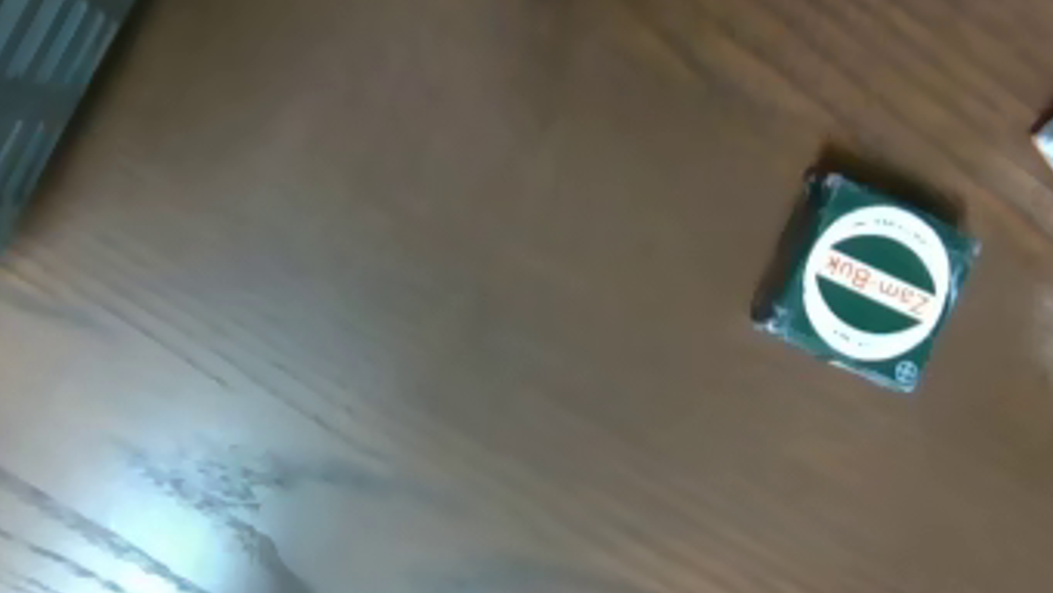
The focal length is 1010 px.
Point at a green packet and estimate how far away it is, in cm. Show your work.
Pixel: (869, 285)
Edges: (831, 359), (897, 206)
Apparent span = √((897 − 831)² + (359 − 206)²) = 167 px
Actual span ≈ 6.0 cm
Depth = focal length × actual span ÷ apparent span = 1010 × 6.0 ÷ 167 = 36.3 cm
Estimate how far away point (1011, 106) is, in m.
0.385
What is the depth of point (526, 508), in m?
0.389
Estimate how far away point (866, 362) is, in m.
0.368
